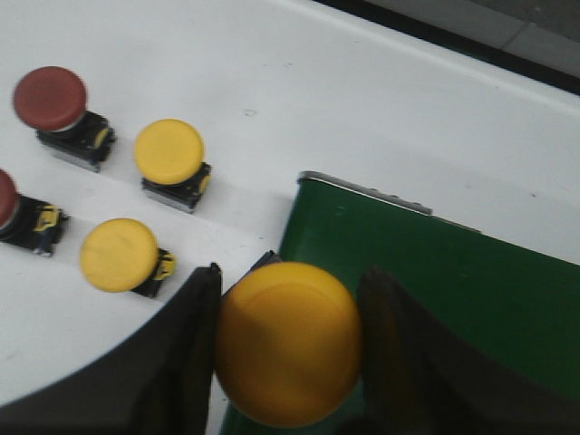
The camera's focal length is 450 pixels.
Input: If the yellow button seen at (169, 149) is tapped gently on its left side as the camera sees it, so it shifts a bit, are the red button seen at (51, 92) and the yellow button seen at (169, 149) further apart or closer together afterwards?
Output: Further apart
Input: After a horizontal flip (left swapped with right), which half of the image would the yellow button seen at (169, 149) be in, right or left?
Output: Right
